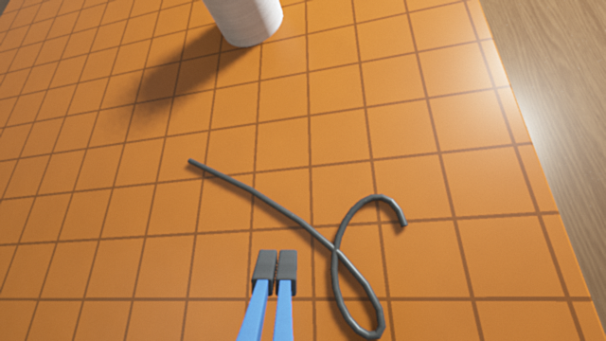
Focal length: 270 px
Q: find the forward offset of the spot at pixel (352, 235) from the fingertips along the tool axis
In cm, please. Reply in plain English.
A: In the gripper's forward direction, the gap from the tips to the spot at pixel (352, 235) measures 6.5 centimeters.
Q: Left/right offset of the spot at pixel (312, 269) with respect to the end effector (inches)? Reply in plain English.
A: Seen from the wrist camera, the spot at pixel (312, 269) is offset from the fingertips by 0.8 inches to the right.
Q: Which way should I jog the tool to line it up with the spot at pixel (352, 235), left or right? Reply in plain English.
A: To center on the spot at pixel (352, 235), the arm must translate right.
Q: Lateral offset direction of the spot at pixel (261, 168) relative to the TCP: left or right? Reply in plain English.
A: To center on the spot at pixel (261, 168), the arm must translate left.
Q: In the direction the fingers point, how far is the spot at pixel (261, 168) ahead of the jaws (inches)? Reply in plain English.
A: Measured along the approach axis, the fingertips are short of the spot at pixel (261, 168) by 4.6 inches.
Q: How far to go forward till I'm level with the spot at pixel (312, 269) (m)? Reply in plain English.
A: Looking down the gripper's axis, the fingertips are behind the spot at pixel (312, 269) by 0.057 meters.
